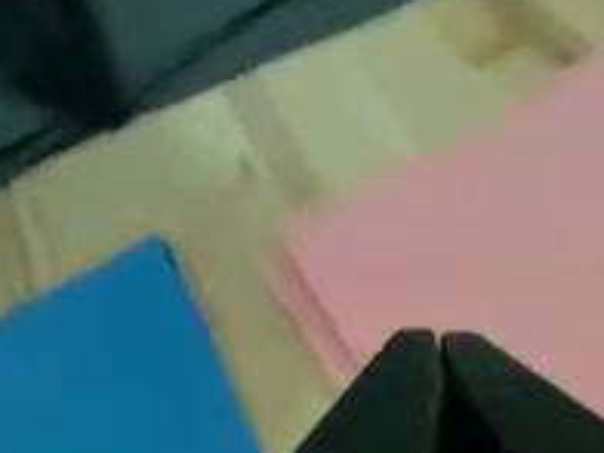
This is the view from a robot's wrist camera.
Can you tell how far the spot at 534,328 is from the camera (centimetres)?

It's 30.7 cm away.

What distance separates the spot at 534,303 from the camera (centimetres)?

The camera is 31.3 cm from the spot at 534,303.

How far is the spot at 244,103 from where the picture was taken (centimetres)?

Roughly 40.8 cm.

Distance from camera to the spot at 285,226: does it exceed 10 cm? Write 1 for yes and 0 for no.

1

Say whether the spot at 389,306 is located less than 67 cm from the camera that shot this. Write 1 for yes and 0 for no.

1

